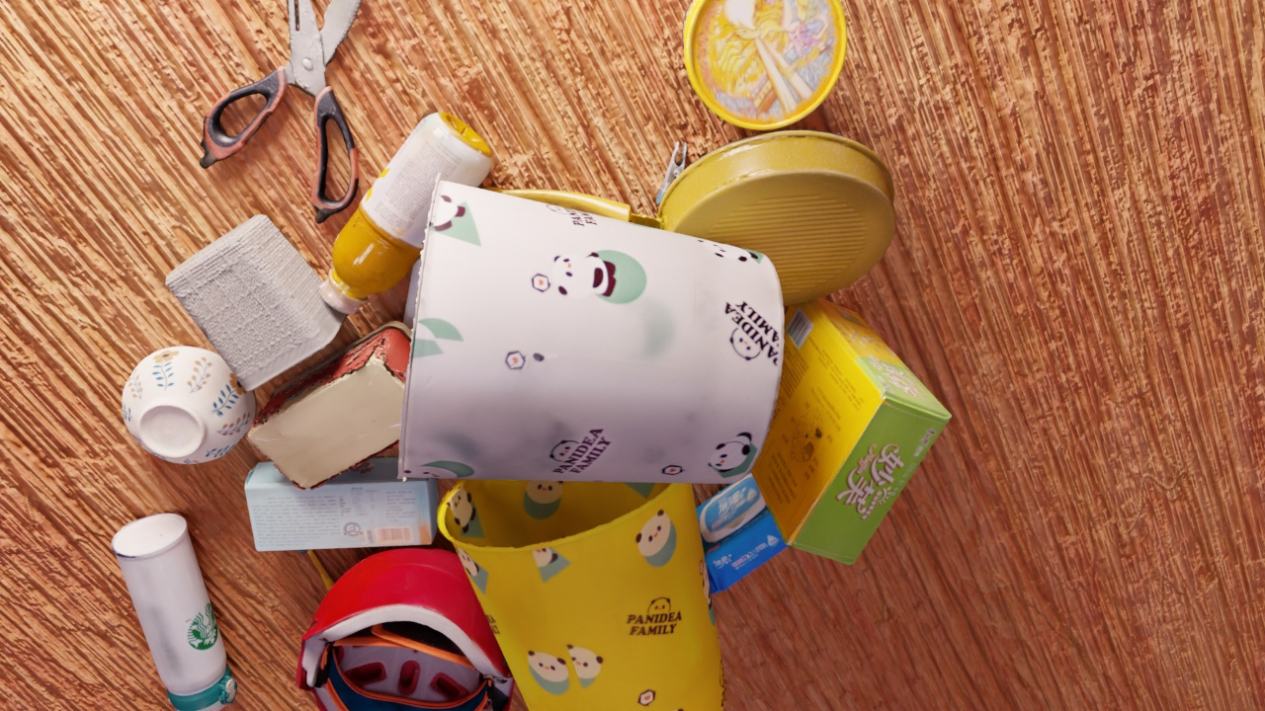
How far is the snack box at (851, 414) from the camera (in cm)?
80.2
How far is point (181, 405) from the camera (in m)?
0.794
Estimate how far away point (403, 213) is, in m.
0.728
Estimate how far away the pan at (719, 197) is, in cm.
76.7
